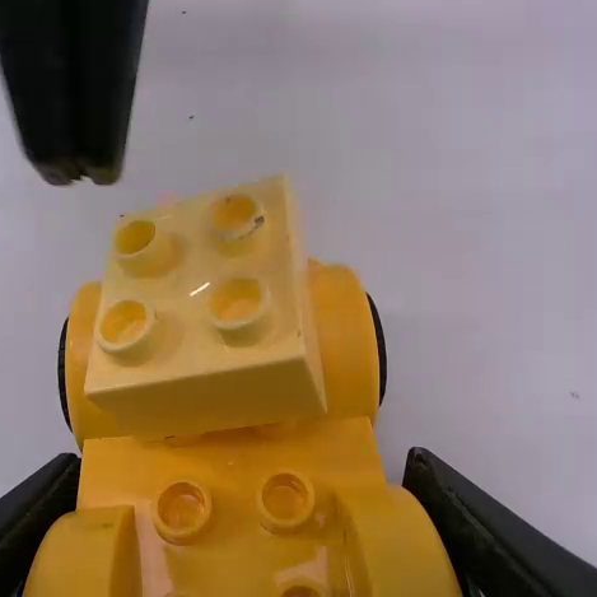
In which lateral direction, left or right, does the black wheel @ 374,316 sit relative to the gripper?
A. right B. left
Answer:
A.
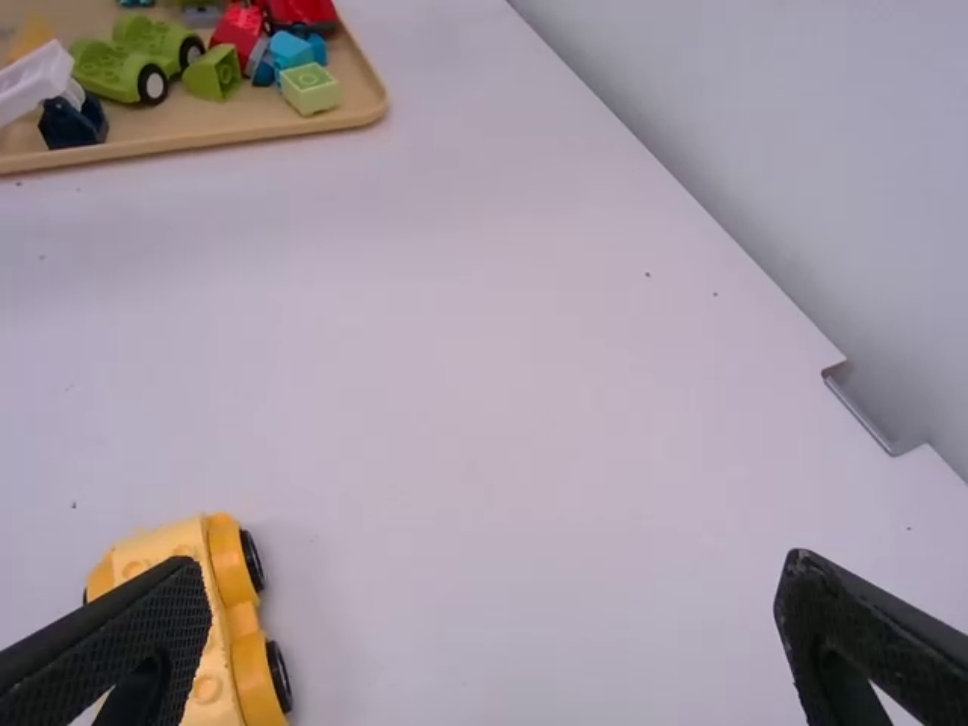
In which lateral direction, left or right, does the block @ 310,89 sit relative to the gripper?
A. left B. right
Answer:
A.
